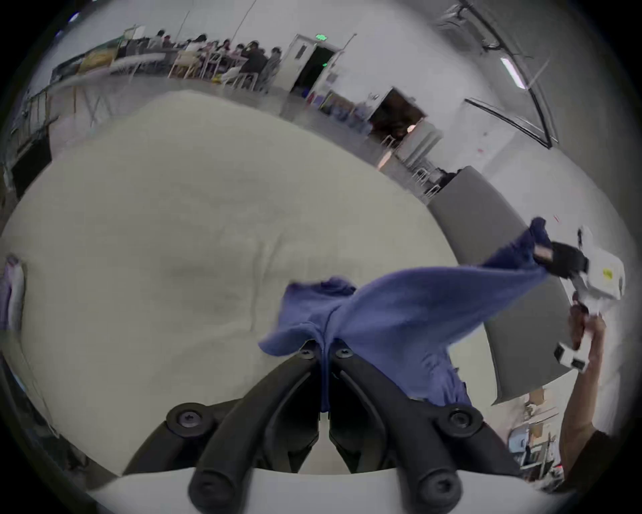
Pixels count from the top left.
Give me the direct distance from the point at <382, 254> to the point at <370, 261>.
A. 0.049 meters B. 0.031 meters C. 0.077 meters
C
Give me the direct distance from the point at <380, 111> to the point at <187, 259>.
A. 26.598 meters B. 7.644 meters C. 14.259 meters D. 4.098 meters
B
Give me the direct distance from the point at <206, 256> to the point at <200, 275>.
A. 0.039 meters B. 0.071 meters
A
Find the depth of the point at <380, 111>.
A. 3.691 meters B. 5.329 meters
B
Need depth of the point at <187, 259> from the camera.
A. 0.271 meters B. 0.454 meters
A
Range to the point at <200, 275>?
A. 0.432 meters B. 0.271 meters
B
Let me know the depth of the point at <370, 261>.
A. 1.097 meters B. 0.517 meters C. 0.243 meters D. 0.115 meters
B
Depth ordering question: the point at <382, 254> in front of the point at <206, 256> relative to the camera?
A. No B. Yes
A
